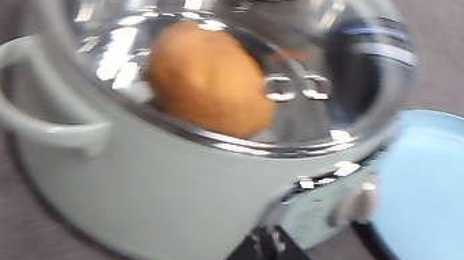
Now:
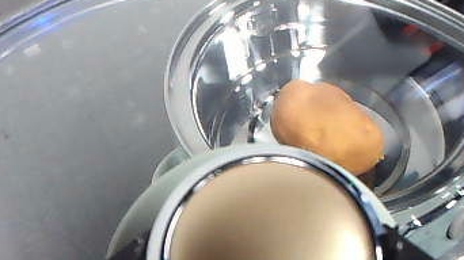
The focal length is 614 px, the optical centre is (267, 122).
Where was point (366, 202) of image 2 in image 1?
moved
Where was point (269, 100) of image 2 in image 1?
[150, 36]
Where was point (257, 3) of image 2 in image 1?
out of view
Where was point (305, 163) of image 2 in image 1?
moved
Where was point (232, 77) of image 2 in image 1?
out of view
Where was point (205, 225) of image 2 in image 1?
moved
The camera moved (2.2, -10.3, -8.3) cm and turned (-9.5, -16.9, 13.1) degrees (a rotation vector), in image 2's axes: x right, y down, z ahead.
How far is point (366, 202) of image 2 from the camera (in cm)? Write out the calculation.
Same point in image 1: it moved, so can't triangulate
Depth ≈ 11.4 cm
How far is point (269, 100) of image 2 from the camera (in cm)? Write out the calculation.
Same point in image 1: (150, 36)
Lens distortion: small
With the camera's turn undone = (150, 36) rotated by (9.5, 16.9, -13.1) degrees = (302, -60)
Disparity in y = -60 - 100 = -160 px
Pixels from centre = -60 - 122 = -182 px
Depth = (focal length * move down - pixels from centre * move ahead) / disparity = (614 * (-10.3) - (-182) * (-8.3)) / (-160) = (-6324.2 - 1510.6) / (-160) = -7834.8 / (-160) = 49.0 cm
